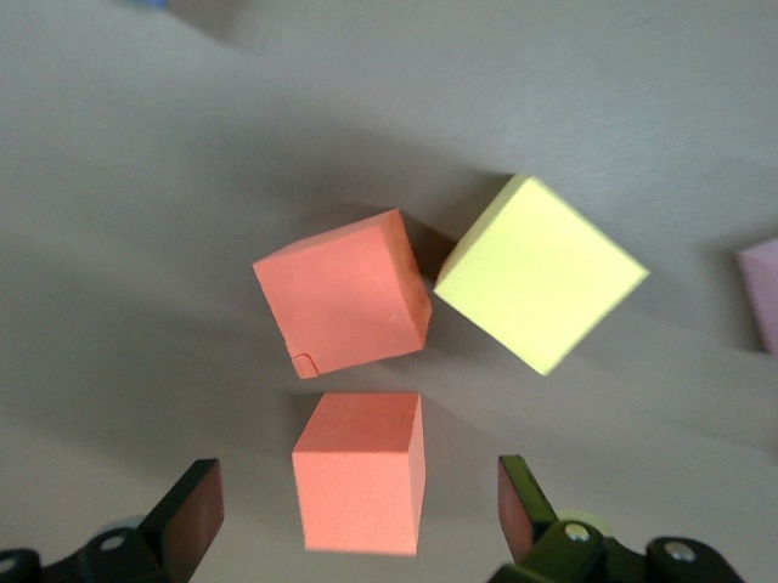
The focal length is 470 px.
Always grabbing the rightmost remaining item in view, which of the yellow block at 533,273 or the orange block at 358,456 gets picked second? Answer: The orange block.
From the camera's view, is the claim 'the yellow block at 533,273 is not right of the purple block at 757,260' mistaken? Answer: No.
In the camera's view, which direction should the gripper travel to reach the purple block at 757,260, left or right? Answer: Right.
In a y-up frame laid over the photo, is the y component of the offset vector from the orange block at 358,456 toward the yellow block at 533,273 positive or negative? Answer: Positive.
